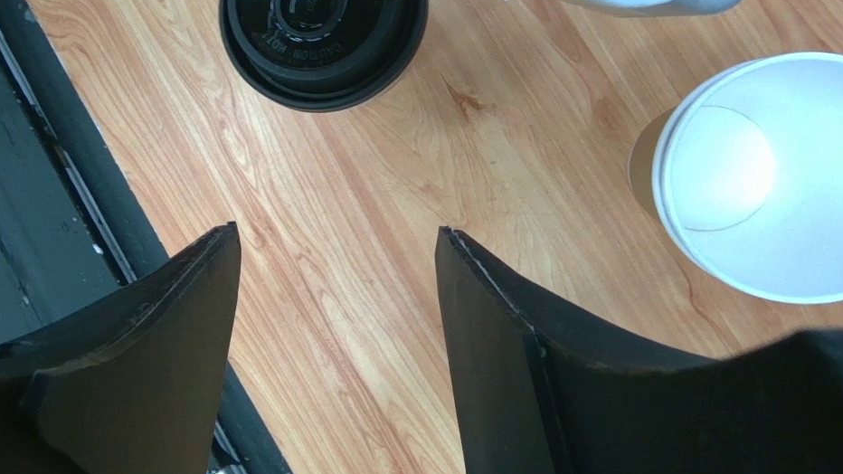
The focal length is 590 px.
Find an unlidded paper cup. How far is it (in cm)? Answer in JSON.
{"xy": [826, 115], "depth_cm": 20.1}
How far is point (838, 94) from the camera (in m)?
0.20
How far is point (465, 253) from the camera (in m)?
0.12
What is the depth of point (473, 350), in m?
0.10
